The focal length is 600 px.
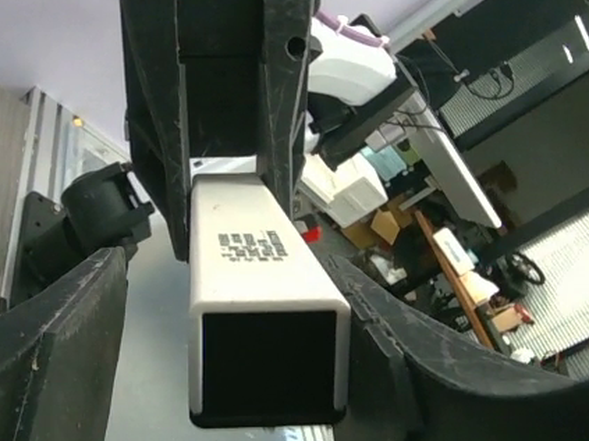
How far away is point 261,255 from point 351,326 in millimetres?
31

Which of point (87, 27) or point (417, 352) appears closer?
point (417, 352)

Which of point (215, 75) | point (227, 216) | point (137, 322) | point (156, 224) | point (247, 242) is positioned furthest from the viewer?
point (156, 224)

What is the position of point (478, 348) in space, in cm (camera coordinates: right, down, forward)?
(2.6, 1.8, 9.0)

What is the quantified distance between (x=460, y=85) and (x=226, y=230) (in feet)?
3.175

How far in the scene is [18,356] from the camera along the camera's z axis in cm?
7.7

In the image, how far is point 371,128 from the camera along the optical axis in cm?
62.4

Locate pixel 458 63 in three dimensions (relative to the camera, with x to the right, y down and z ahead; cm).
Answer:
(27.3, -26.5, 103.0)

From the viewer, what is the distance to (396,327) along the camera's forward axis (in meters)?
0.095

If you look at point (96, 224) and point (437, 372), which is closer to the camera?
point (437, 372)

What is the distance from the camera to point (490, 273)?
352.3cm

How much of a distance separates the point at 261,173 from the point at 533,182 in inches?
172.72

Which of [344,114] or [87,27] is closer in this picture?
[344,114]

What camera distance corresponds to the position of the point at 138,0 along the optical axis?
21.6 cm

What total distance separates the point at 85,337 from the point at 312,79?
41.9 centimetres

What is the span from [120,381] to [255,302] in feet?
1.918

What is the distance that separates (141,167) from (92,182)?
1.120 feet

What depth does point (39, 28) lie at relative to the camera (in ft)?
2.405

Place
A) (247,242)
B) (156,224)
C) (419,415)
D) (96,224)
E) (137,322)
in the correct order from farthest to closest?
(156,224)
(137,322)
(96,224)
(247,242)
(419,415)

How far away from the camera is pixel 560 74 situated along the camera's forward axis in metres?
4.578

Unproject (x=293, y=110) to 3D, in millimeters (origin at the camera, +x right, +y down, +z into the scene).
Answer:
(-1, -42, 230)

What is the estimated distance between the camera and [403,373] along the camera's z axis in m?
0.079

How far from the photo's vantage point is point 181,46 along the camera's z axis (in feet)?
0.807
